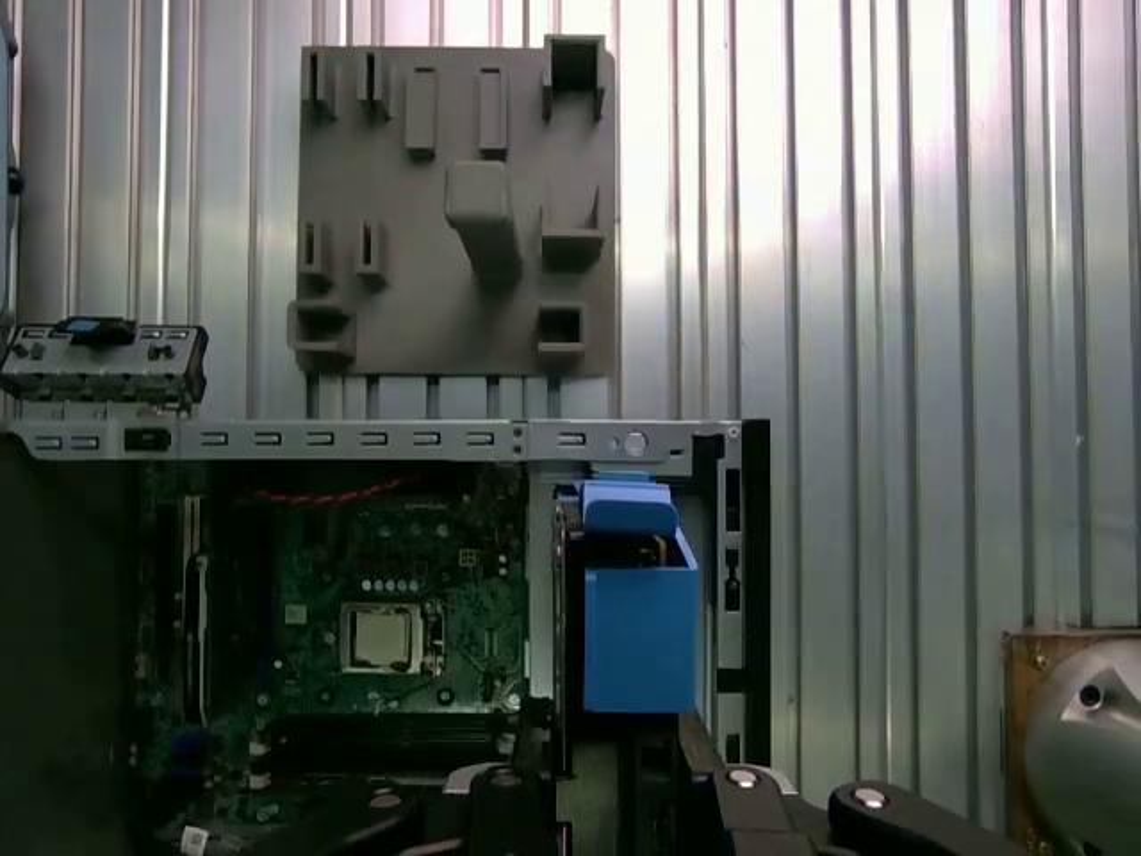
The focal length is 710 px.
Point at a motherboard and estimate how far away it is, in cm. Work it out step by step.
Position in the image: (334, 610)
Edge pixels: (136, 653), (525, 653)
Span in pixels = 525 - 136 = 389 px
True span: about 24.2 cm
Depth = focal length * true span / span in pixels = 710 * 24.2 / 389 = 44.2 cm
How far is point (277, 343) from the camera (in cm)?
46.1
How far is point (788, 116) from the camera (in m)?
0.47
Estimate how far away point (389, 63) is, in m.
0.46
